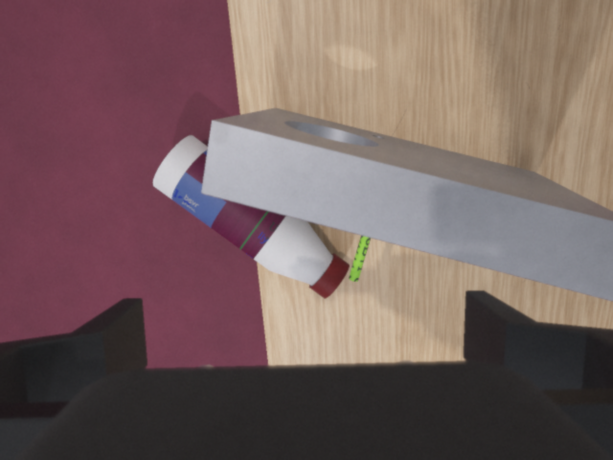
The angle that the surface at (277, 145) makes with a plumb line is 90 degrees.
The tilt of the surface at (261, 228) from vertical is 71 degrees.
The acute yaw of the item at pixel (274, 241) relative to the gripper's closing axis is 37 degrees.
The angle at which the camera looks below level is 70 degrees.
